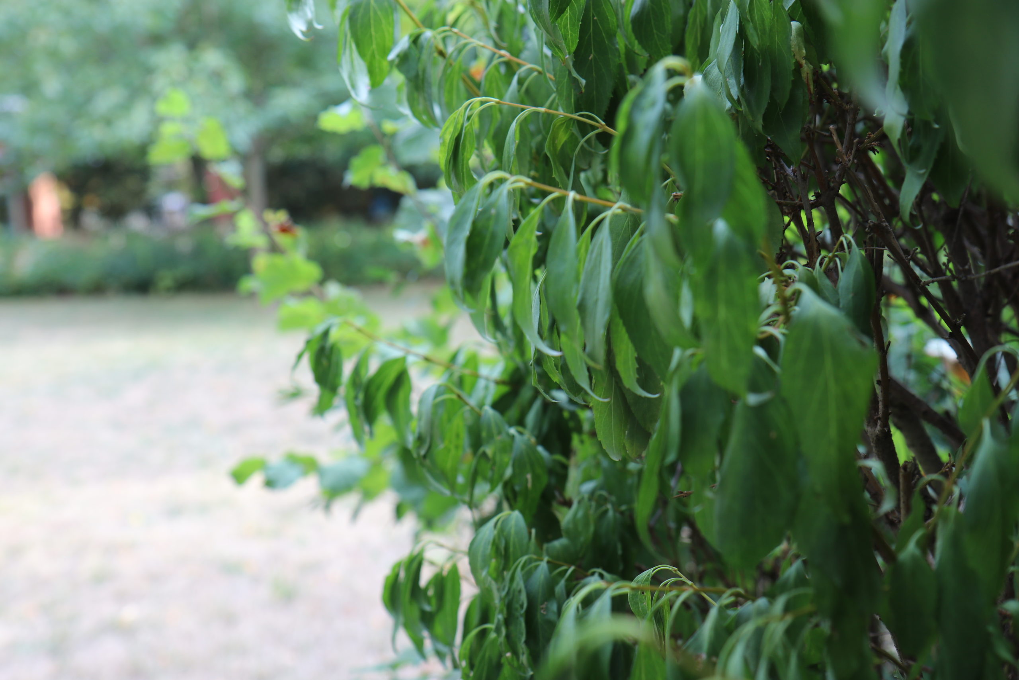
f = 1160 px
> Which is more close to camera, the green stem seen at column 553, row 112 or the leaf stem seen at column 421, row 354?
The green stem
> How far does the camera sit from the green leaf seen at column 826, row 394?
372 millimetres
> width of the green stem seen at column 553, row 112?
2 millimetres
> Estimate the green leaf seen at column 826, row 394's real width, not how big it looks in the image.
28 millimetres
